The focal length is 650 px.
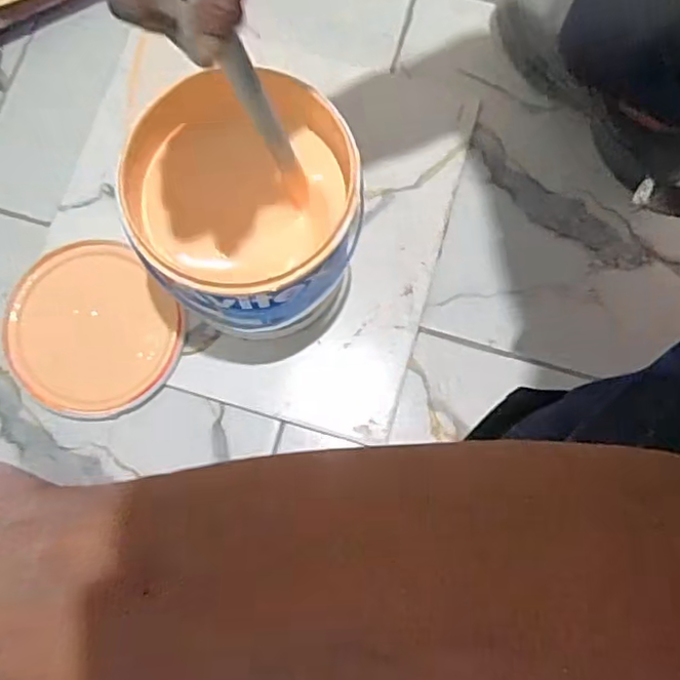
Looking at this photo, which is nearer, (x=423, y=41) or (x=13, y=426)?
(x=13, y=426)

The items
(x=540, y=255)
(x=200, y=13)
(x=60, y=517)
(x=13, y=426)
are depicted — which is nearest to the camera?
(x=60, y=517)

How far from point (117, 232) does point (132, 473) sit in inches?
9.65

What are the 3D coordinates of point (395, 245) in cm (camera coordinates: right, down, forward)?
(5.8, -9.9, 67.9)

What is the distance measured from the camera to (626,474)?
0.668ft

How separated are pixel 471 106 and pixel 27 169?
48.2 centimetres

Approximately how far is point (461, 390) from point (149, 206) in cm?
34.6

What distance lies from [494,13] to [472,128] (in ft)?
0.49

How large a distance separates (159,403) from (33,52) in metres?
0.42

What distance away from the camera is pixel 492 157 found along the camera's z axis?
71.2 centimetres

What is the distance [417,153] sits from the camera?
0.70m

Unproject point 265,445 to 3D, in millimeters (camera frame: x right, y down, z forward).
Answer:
(-73, 104, 632)

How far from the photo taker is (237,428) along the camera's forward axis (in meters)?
0.64

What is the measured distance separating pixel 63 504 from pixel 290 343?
473 mm

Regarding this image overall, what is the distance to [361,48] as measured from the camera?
74.5 centimetres

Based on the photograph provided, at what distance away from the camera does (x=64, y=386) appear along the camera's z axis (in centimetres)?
63.3

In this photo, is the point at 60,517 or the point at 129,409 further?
the point at 129,409

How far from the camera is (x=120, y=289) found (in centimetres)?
65.1

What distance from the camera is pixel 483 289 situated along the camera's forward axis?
68.2 centimetres

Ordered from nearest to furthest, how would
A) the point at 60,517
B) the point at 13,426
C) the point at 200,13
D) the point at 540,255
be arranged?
1. the point at 60,517
2. the point at 200,13
3. the point at 13,426
4. the point at 540,255

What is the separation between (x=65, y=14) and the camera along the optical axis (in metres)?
0.72

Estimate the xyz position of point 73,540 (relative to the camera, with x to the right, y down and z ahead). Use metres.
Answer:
(-0.069, 0.052, 0.167)

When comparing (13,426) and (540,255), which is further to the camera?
(540,255)
